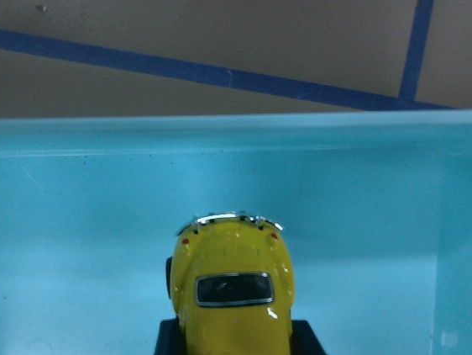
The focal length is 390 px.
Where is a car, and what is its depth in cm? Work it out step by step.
Pixel: (230, 281)
Edge pixels: (174, 308), (290, 308)
Size in pixels = 290 − 174 = 116 px
Actual size ≈ 4.3 cm
Depth = focal length × actual size / size in pixels = 390 × 4.3 / 116 = 14.5 cm
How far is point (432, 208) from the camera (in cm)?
23.0
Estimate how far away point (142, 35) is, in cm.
21.2
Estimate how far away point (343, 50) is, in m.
0.22
